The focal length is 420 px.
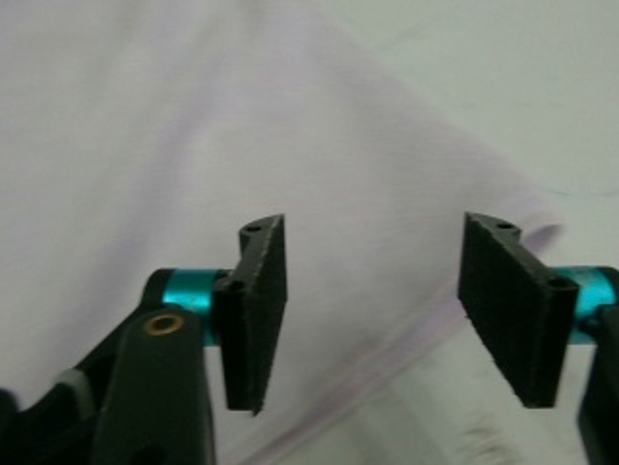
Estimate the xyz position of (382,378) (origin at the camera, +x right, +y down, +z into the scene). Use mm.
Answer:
(24, 48, 137)

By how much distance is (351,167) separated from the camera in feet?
0.593

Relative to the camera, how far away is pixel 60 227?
185 millimetres

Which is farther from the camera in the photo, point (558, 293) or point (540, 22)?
point (540, 22)

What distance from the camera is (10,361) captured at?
15.8cm

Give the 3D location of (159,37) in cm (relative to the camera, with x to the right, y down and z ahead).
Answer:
(-8.5, -11.1, 24.3)

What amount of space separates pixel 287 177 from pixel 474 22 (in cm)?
13.6

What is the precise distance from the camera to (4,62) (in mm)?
250

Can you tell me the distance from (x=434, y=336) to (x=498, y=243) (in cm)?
6.6

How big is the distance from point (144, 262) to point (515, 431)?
145 millimetres

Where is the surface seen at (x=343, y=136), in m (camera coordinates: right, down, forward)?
(0.016, -0.043, 0.190)

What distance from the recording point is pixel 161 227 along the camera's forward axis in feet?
0.583

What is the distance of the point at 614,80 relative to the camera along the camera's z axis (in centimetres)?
18.7

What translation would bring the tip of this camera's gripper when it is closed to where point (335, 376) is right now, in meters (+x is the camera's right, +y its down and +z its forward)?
(-0.006, 0.041, 0.027)

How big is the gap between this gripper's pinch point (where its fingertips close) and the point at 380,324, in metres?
0.044

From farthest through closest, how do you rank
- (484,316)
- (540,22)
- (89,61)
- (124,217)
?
1. (89,61)
2. (540,22)
3. (124,217)
4. (484,316)

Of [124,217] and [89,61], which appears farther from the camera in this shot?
[89,61]

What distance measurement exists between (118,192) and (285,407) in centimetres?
11.9

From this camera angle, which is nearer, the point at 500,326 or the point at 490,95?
the point at 500,326

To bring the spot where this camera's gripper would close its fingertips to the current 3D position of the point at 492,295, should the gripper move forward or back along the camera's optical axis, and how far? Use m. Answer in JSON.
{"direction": "back", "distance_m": 0.025}

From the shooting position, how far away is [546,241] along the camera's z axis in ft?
0.502

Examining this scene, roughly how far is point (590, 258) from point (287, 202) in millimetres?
117

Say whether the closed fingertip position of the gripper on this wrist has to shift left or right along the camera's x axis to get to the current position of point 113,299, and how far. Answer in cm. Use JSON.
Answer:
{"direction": "left", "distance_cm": 9.0}

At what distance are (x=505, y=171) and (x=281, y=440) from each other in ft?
0.438

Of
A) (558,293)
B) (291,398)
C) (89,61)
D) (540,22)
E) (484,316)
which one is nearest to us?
(558,293)

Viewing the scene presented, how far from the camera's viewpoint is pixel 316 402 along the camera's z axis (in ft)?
0.447

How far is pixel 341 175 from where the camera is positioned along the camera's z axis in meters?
0.180
